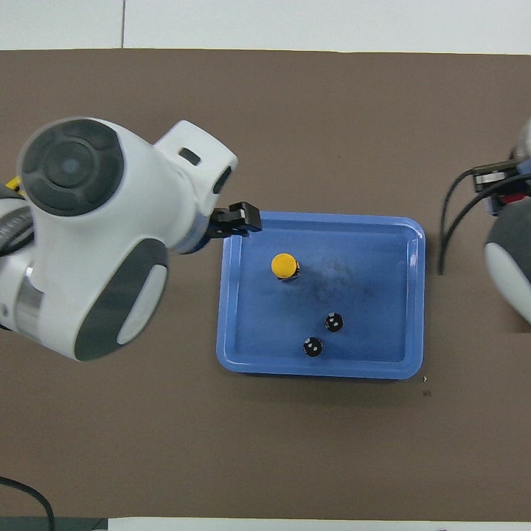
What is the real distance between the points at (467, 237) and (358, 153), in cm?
23.8
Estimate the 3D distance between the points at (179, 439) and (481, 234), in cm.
60.9
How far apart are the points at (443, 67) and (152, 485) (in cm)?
86.0
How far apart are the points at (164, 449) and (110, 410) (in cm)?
10.8
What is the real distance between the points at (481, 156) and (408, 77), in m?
0.190
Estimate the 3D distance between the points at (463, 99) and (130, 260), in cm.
71.1
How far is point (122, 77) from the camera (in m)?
0.889
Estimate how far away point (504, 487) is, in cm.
81.5
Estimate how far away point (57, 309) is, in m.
0.362
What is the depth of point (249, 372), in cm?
81.8
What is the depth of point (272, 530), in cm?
81.2
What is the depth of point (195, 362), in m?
0.842
